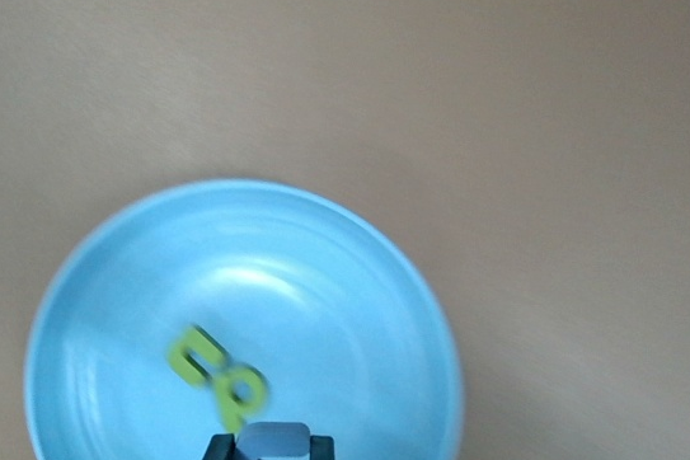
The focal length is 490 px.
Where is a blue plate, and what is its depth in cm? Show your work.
Location: (225, 304)
Edge pixels: (28, 348), (453, 346)
Apparent span = √((453 - 28)² + (348 - 346)²) = 425 px
Real span ≈ 19.4 cm
Distance from the camera = focal length × real span / apparent span = 490 × 19.4 / 425 = 22.4 cm
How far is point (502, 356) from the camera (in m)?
0.246
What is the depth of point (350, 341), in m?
0.241
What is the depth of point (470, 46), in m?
0.232
